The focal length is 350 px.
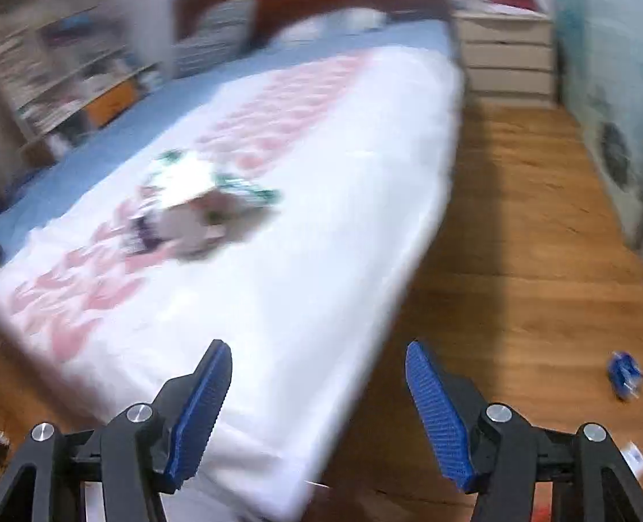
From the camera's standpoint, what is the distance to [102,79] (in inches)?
80.18

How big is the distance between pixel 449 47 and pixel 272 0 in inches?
49.67

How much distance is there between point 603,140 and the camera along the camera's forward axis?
3.130ft

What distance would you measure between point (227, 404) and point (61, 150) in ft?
7.387

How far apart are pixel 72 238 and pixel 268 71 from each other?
3.059 feet

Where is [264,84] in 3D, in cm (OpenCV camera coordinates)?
(-18.9, -58.5, 105.3)

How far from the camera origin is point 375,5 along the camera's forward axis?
5.080 feet

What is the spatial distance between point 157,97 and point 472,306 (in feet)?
6.048

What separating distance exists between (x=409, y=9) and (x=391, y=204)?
1.760 m

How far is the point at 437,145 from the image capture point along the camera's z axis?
20.03 inches

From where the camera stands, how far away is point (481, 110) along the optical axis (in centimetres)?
159.0

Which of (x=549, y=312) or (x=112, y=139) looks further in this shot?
(x=112, y=139)

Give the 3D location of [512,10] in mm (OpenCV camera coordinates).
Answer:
(959, -1243, 1219)

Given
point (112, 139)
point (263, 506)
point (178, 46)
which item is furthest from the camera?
point (178, 46)

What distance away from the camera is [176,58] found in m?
1.761

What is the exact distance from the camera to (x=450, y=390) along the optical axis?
8.4cm

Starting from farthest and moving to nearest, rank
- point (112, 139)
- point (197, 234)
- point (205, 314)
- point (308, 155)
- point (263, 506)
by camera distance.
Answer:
point (112, 139) → point (308, 155) → point (197, 234) → point (205, 314) → point (263, 506)

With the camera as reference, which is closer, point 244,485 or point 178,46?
point 244,485

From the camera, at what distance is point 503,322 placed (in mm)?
777

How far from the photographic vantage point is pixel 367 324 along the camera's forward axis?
0.945ft

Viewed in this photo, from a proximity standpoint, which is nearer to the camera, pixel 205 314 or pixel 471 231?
pixel 205 314

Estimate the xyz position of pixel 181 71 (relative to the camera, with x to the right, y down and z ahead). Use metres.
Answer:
(-0.857, -1.159, 1.802)

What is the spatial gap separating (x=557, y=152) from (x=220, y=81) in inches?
58.00
